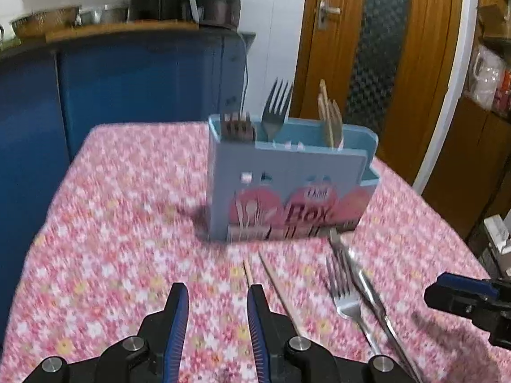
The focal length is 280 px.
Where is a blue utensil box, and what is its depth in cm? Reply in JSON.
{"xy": [288, 187], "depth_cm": 24.6}
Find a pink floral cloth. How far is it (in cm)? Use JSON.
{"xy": [121, 234], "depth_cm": 27.2}
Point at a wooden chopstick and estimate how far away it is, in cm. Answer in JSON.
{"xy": [245, 264], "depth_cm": 25.2}
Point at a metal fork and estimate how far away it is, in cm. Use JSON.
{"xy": [345, 299], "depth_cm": 22.7}
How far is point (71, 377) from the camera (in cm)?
6.5
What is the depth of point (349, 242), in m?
0.29
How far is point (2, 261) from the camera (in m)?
0.42
